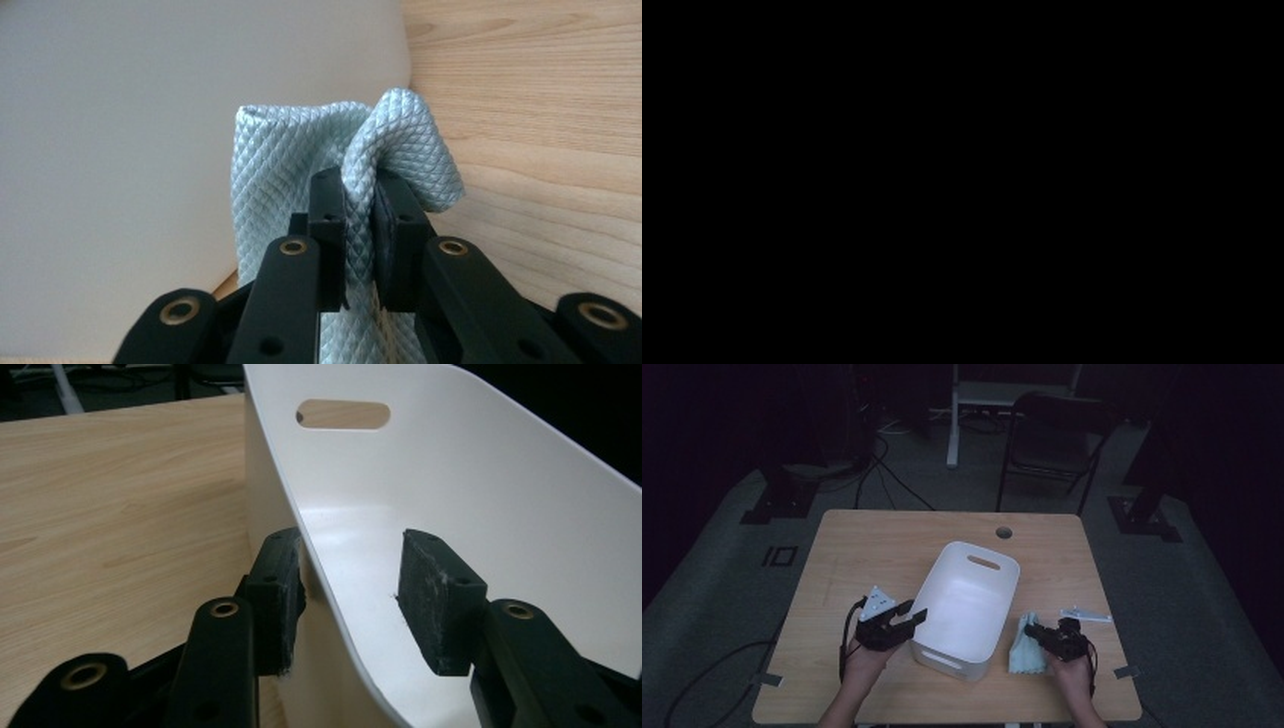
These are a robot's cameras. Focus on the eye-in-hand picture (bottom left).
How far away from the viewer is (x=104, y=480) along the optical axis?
1.051 feet

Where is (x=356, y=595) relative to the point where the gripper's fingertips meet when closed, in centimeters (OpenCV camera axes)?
(1.9, 3.2, 15.2)

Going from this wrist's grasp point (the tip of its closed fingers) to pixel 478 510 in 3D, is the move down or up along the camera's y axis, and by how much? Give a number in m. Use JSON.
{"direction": "up", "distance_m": 0.037}

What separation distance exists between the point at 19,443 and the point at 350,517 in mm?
348

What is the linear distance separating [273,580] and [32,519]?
303mm

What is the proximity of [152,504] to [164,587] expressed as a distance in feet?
0.328

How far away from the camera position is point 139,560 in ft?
0.857

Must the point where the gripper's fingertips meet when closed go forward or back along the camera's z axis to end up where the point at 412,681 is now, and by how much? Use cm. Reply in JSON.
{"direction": "forward", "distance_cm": 10.9}

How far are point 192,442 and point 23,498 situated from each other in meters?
0.171

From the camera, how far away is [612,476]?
0.192m

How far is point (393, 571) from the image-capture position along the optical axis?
28.9 cm

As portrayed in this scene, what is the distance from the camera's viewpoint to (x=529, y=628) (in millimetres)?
65

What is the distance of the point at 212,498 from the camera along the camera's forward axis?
1.072 feet

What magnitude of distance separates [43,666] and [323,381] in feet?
0.906

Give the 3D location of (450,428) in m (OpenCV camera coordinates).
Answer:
(0.116, -0.105, 0.293)

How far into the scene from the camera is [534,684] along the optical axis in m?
0.052

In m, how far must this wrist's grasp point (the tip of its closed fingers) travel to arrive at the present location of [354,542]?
0.195

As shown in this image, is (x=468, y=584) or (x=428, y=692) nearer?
(x=468, y=584)

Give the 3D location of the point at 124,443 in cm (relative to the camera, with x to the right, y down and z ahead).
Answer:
(-21.9, -11.5, 36.5)

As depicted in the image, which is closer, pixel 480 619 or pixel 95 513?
pixel 480 619

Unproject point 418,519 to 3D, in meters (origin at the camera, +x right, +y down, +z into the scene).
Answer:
(0.096, -0.027, 0.325)

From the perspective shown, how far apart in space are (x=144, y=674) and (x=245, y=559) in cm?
22.0

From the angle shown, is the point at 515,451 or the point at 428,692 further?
the point at 515,451

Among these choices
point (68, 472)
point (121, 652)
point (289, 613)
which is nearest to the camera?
point (289, 613)

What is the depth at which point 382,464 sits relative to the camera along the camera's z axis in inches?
12.74

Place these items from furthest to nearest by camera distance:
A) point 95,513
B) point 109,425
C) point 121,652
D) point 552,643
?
point 109,425, point 95,513, point 121,652, point 552,643

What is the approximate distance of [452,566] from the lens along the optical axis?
0.081 m
